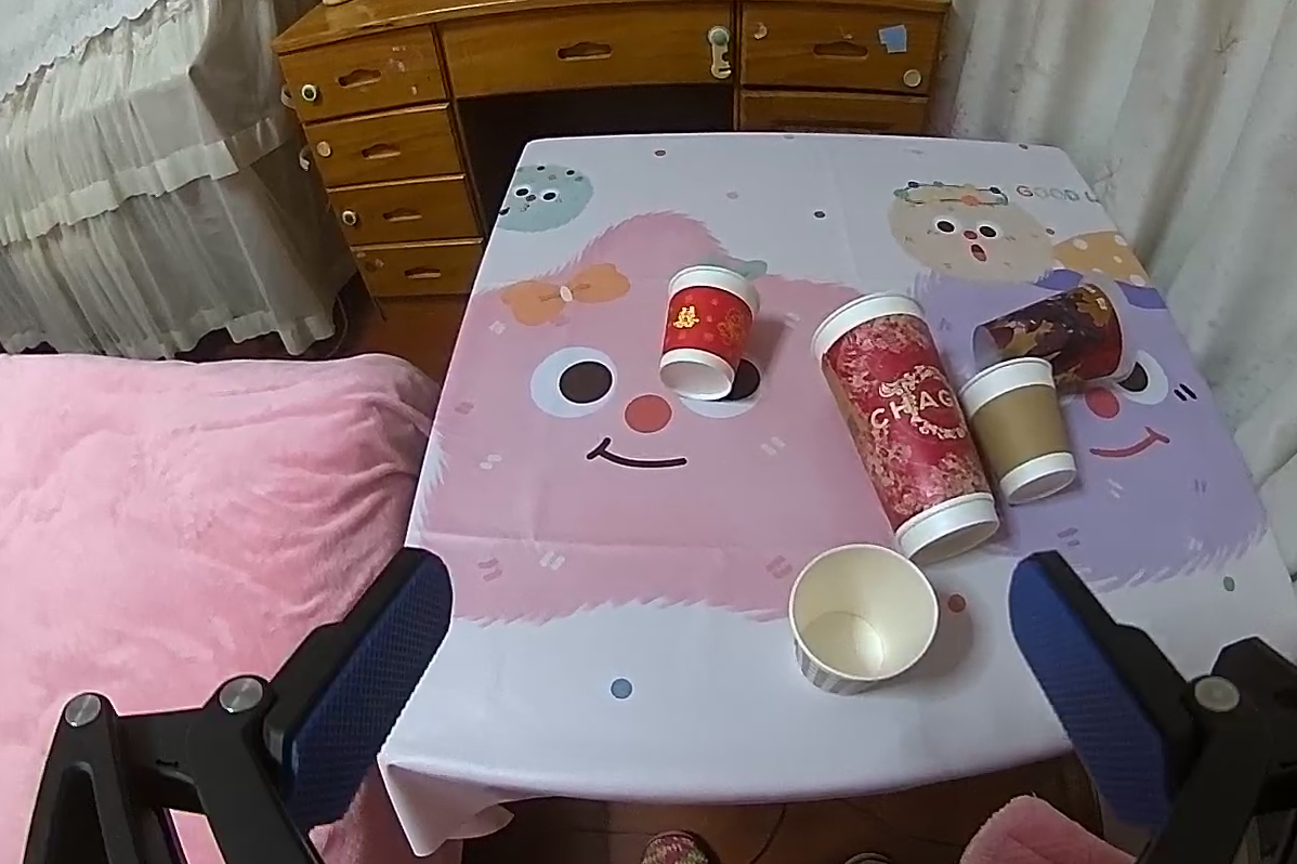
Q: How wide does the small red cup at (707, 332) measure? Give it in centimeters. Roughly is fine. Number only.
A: 7
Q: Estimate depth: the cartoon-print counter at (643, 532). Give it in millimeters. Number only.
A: 501
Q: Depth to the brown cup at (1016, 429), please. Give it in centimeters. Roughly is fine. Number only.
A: 50
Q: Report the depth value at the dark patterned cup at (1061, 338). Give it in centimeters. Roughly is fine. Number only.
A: 54
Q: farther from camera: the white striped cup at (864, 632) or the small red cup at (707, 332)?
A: small red cup
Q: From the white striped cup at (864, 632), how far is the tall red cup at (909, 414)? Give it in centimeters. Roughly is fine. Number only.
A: 17
